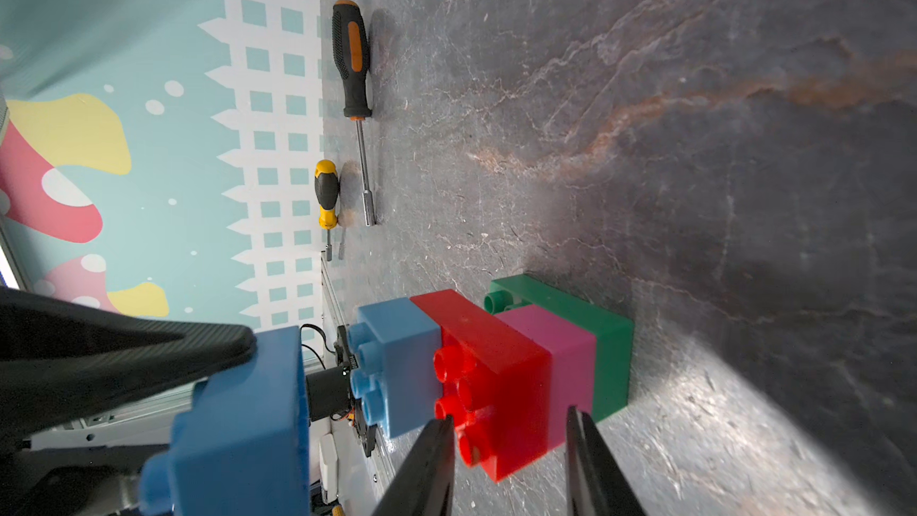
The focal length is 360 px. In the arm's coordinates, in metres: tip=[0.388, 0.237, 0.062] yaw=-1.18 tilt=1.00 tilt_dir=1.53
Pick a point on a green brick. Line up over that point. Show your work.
Green brick: at (515, 291)
Spot straight below the gripper: (639, 394)
Gap right in the picture ≈ -0.050 m
Gap up in the picture ≈ 0.026 m
Picture right, in the arm's axes = (cos(yaw), sin(yaw)) = (cos(-1.18), sin(-1.18)) = (0.381, -0.925)
Picture up, in the arm's axes = (-sin(yaw), cos(yaw)) = (0.925, 0.381)
Move = gap right · picture right + gap up · picture up = -0.050 · (0.381, -0.925) + 0.026 · (0.925, 0.381) = (0.005, 0.056) m
New position = tip + move = (0.388, 0.237) + (0.005, 0.056) = (0.393, 0.293) m
Distance to move = √(0.005² + 0.056²) = 0.056 m
Lined up already (within 0.02 m)? 0.056 ≥ 0.02, so no
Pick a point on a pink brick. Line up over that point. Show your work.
Pink brick: at (569, 342)
Spot straight below the gripper: (639, 394)
Gap right in the picture ≈ -0.006 m
Gap up in the picture ≈ 0.021 m
Picture right, in the arm's axes = (cos(yaw), sin(yaw)) = (cos(-1.18), sin(-1.18)) = (0.381, -0.925)
Picture up, in the arm's axes = (-sin(yaw), cos(yaw)) = (0.925, 0.381)
Move = gap right · picture right + gap up · picture up = -0.006 · (0.381, -0.925) + 0.021 · (0.925, 0.381) = (0.017, 0.014) m
New position = tip + move = (0.388, 0.237) + (0.017, 0.014) = (0.405, 0.251) m
Distance to move = √(0.017² + 0.014²) = 0.022 m
Lined up already (within 0.02 m)? 0.022 ≥ 0.02, so no
